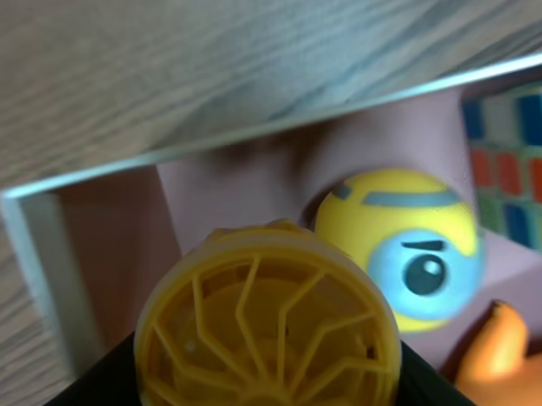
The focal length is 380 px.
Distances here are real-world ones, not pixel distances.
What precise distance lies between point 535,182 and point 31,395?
0.236 m

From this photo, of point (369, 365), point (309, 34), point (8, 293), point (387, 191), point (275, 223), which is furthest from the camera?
point (8, 293)

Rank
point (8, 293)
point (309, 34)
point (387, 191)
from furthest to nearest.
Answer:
point (8, 293) > point (309, 34) > point (387, 191)

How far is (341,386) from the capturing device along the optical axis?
6.7 cm

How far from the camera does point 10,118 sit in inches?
6.50

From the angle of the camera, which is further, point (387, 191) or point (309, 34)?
point (309, 34)

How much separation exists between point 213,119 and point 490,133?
10.7 centimetres

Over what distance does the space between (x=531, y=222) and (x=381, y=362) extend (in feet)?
0.287

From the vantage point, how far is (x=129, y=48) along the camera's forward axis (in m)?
0.158

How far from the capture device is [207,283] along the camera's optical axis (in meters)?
0.071

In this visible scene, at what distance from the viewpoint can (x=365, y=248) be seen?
0.129 metres

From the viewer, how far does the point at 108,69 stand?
0.160 metres

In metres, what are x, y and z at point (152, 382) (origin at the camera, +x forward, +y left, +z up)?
(0.068, 0.021, -0.032)

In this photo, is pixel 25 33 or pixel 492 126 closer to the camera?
pixel 492 126

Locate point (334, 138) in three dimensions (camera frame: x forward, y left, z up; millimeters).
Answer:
(160, -27, 27)

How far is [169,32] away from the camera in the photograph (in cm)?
15.7

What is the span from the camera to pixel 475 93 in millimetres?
155

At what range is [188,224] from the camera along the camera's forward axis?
16.9 centimetres

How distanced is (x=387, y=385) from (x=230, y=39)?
13.8cm

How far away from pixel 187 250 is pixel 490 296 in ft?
0.445

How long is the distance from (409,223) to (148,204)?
10.7 centimetres

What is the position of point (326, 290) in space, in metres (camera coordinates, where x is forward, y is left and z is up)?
(0.071, -0.010, -0.016)

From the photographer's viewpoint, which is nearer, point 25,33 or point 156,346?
point 156,346
